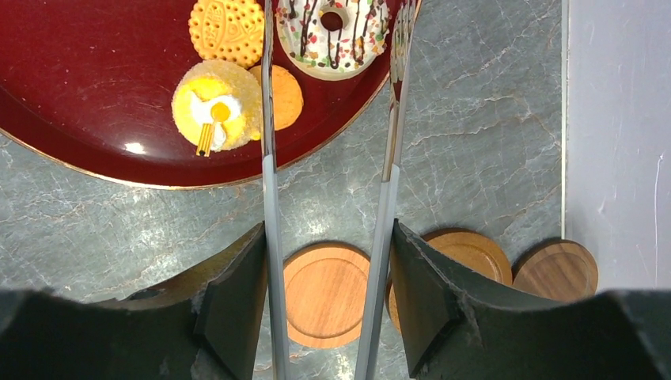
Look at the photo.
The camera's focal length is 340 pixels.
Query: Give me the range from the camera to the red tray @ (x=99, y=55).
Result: ~21.0 cm
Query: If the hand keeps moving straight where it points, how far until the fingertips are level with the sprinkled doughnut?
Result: ~11.1 cm
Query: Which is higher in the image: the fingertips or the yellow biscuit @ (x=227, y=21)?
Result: The yellow biscuit @ (x=227, y=21)
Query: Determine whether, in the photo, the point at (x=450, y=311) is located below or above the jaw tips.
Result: Below
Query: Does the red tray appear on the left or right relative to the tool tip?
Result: Left
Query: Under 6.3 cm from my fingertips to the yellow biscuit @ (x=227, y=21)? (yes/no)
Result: No
